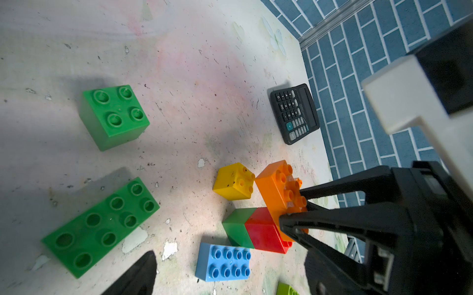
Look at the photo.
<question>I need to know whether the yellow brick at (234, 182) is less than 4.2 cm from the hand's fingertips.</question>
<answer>no</answer>
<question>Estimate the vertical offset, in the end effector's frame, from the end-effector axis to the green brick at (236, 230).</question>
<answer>down: 7.1 cm</answer>
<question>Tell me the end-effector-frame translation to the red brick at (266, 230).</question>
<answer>right: 3.5 cm, down: 4.6 cm, forward: 5.5 cm</answer>
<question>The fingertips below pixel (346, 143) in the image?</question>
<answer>yes</answer>
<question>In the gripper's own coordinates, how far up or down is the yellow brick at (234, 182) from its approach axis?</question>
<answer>down: 2.0 cm</answer>
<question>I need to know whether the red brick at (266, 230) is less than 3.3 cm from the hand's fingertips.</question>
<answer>no</answer>
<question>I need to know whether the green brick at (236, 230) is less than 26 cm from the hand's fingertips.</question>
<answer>yes</answer>
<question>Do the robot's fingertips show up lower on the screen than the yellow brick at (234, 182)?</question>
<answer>yes</answer>
